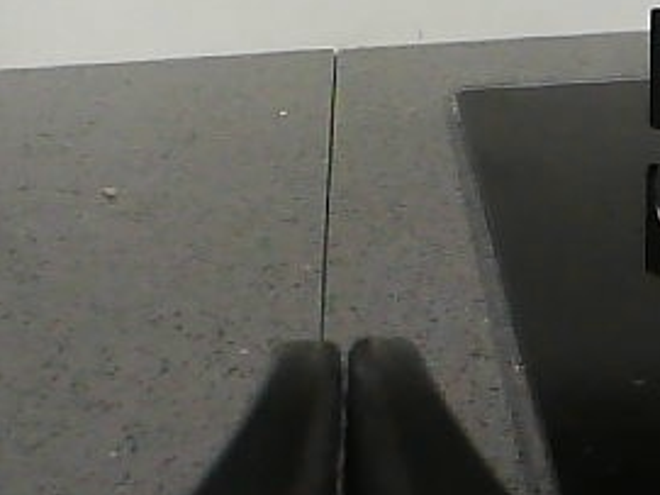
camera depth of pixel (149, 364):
37 cm
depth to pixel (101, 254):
45 cm
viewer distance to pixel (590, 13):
69 cm
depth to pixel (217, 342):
38 cm
